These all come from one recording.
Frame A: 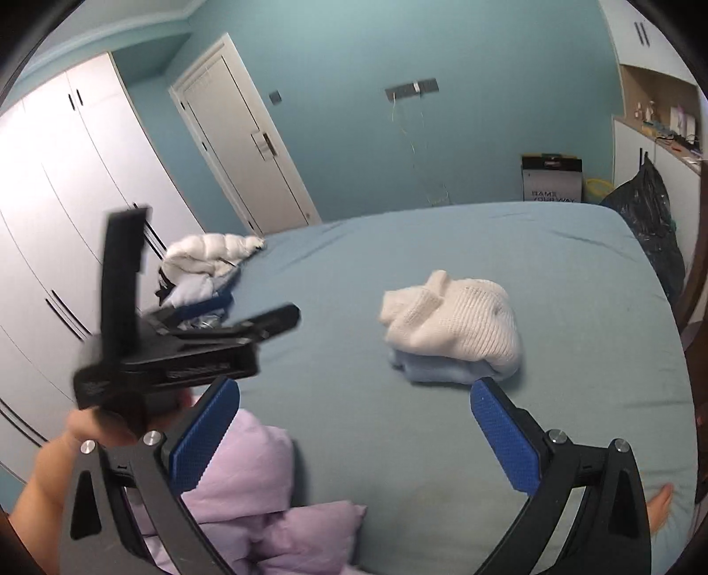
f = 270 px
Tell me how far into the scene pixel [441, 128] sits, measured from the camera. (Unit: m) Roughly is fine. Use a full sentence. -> In this image, the depth of pixel [441, 128] is roughly 1.5m.
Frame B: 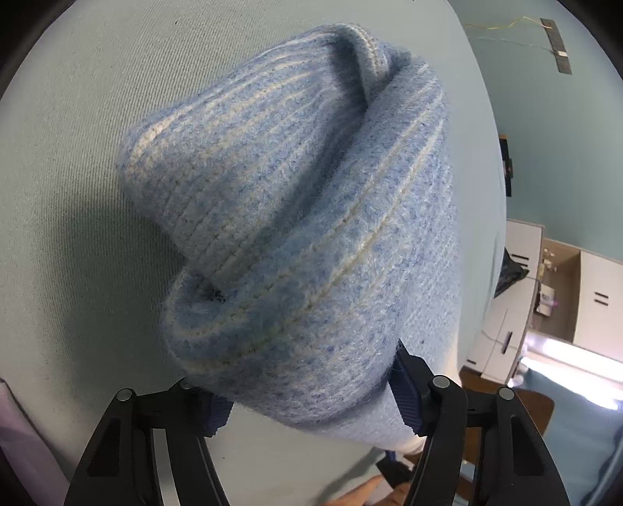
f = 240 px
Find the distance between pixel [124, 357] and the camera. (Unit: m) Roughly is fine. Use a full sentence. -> Pixel [124, 357] appears at a camera distance of 0.1m.
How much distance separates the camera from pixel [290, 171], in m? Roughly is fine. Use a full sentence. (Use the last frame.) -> Pixel [290, 171] has a depth from the camera of 0.1m.
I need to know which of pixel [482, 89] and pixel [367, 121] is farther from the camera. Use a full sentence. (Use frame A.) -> Of pixel [482, 89] and pixel [367, 121], the more remote from the camera is pixel [367, 121].
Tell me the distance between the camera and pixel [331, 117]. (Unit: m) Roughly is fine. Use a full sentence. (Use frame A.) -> From where the picture was taken, pixel [331, 117] is about 1.6m away.
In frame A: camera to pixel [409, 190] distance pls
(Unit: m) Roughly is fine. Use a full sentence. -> The camera's distance to pixel [409, 190] comes out to 1.9m.
